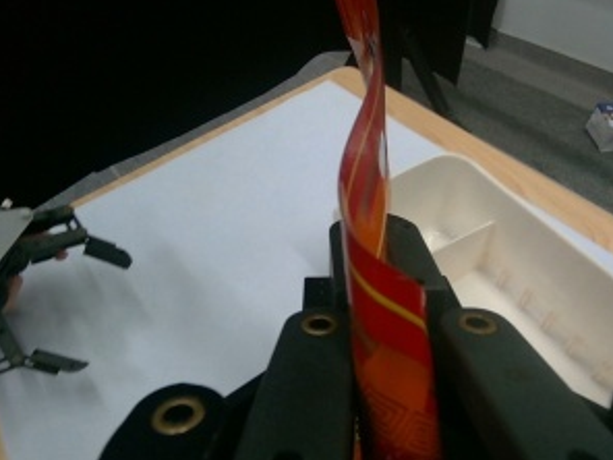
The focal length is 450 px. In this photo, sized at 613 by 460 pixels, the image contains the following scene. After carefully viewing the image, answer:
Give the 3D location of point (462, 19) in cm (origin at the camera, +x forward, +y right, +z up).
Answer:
(134.3, 48.0, 64.5)

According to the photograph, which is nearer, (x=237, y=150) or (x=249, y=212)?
(x=249, y=212)

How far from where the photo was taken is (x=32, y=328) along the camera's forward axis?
1.430 feet

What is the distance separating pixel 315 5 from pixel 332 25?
0.454 ft

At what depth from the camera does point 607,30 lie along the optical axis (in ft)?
4.635

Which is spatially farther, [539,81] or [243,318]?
[539,81]

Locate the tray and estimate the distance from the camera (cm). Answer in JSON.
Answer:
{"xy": [556, 289], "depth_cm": 33.2}

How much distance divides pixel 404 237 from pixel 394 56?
1638mm

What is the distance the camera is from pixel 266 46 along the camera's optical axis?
1.291 meters

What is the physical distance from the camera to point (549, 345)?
35.1 centimetres

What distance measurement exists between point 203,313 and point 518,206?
0.938ft

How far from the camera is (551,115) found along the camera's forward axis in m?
1.481

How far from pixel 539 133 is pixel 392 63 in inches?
22.22

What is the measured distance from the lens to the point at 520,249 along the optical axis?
35.1cm

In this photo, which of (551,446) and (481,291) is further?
(481,291)

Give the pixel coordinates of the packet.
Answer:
[375, 247]

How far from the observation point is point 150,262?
46.7cm

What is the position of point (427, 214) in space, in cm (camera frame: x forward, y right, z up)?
(41.9, 11.5, 1.5)

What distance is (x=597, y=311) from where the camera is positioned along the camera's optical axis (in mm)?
304
